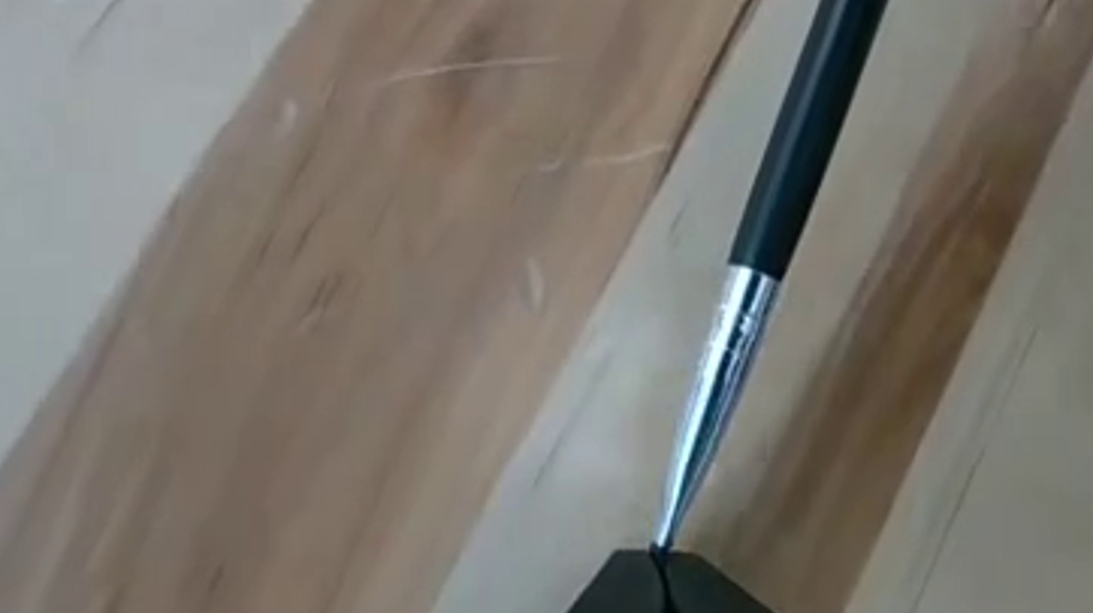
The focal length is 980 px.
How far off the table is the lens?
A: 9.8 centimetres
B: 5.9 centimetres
A: 9.8 centimetres

